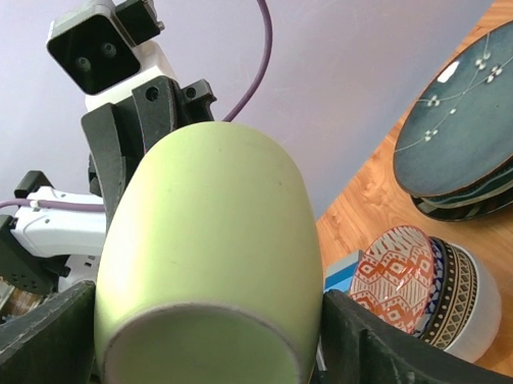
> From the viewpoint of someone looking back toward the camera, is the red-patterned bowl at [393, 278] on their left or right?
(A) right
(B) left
(B)
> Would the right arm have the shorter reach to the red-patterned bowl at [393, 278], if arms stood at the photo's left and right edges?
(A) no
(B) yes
(B)
